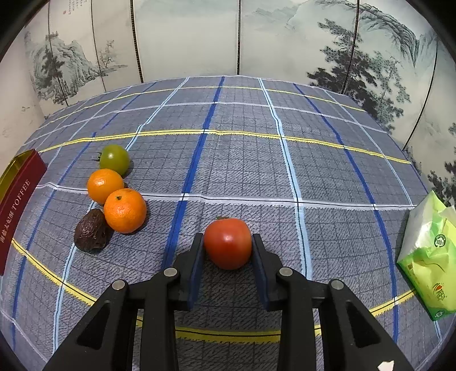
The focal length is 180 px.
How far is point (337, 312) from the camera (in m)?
0.046
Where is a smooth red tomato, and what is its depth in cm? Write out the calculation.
Location: (227, 237)
Edge pixels: (203, 243), (251, 243)
Size in the image = 251 - 203 = 48 px
Actual size ~ 2.9 cm
Depth = focal length * actual size / size in the image = 180 * 2.9 / 48 = 10.9 cm
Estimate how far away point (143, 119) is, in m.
0.260
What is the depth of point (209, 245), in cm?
10.4
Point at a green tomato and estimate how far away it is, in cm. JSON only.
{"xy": [114, 157], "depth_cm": 15.2}
